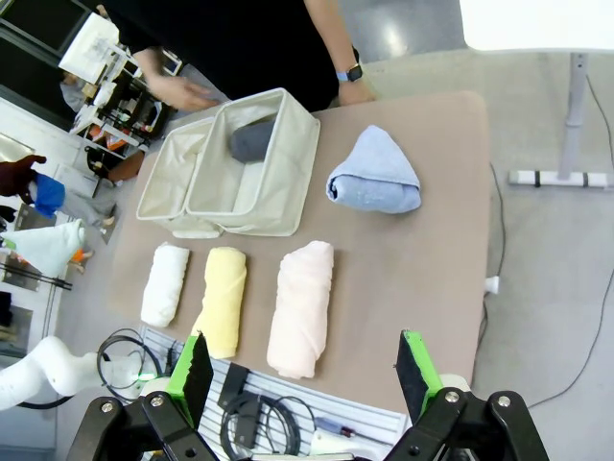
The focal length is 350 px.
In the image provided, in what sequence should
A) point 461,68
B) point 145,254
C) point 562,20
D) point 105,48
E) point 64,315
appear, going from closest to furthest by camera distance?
1. point 562,20
2. point 145,254
3. point 461,68
4. point 105,48
5. point 64,315

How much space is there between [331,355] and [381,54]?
2.01 m

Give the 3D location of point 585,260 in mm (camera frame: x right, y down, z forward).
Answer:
(1105, 95, 1074)

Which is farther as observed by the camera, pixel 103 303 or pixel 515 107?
pixel 103 303

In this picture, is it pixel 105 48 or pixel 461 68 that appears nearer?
pixel 461 68

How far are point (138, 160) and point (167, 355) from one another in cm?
278.1

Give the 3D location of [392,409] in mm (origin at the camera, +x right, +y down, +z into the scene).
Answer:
(137, 279, 507)

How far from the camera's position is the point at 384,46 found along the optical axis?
2.00 metres

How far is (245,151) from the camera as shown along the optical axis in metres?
0.79

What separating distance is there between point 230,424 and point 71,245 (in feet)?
2.06

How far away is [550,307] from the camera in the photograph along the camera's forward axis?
1113mm

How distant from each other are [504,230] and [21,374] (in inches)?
71.43

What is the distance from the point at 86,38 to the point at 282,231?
3453 millimetres

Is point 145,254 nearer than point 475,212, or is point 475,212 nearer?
point 475,212

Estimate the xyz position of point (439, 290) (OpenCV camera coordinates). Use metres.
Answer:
(0.212, 0.086, 0.530)

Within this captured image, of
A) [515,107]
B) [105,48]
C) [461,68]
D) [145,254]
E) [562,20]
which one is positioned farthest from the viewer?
[105,48]

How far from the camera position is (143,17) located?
59.2 centimetres

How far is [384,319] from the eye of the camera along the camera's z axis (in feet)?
1.85

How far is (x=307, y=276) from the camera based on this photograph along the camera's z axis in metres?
0.59

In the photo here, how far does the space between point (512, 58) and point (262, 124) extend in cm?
154.0

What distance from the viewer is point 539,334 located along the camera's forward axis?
1108mm

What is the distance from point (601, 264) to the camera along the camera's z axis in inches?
40.54

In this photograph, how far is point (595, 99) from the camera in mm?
1163
